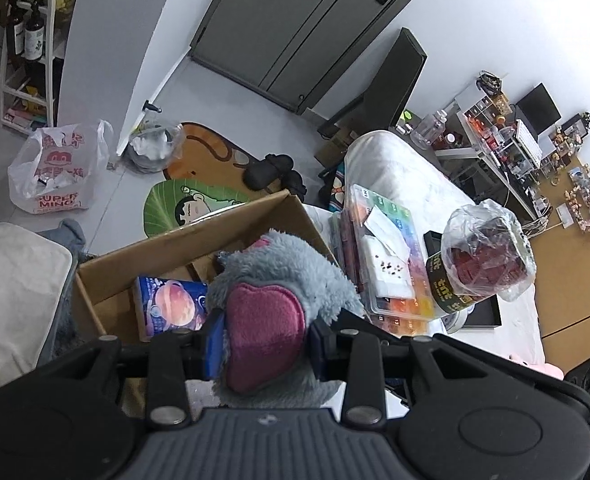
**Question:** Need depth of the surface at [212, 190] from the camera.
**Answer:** The estimated depth of the surface at [212, 190] from the camera is 128.8 centimetres.

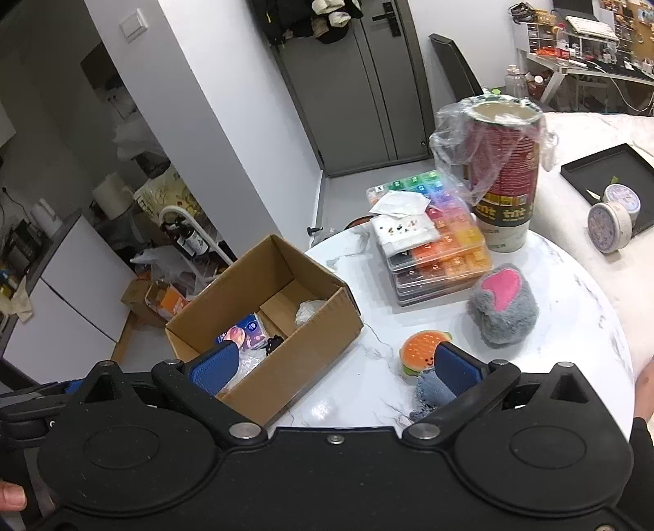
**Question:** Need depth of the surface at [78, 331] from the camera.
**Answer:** The estimated depth of the surface at [78, 331] from the camera is 119.4 centimetres.

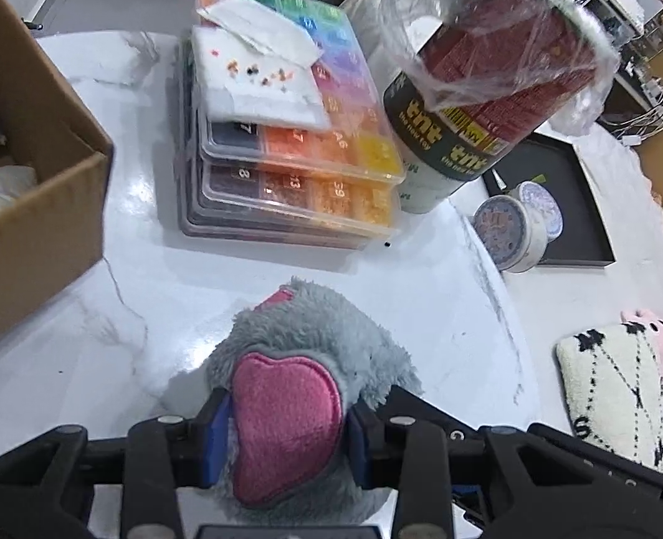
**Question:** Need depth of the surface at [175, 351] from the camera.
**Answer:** The estimated depth of the surface at [175, 351] from the camera is 23.0 centimetres.

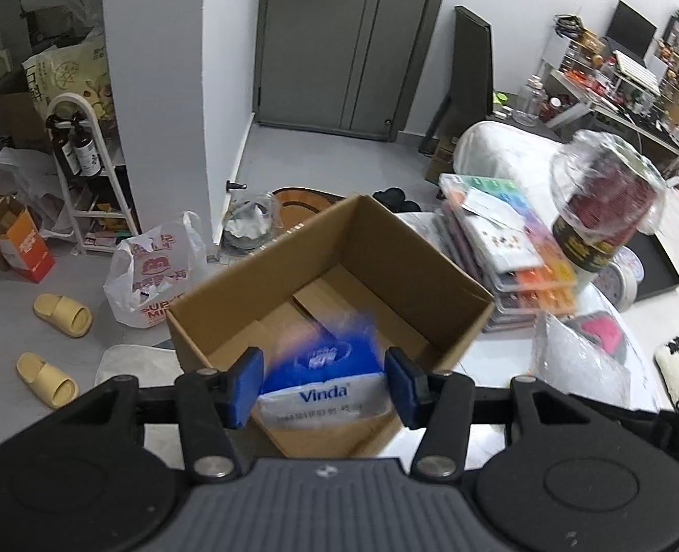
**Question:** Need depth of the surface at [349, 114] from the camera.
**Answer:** The estimated depth of the surface at [349, 114] from the camera is 181.5 centimetres.

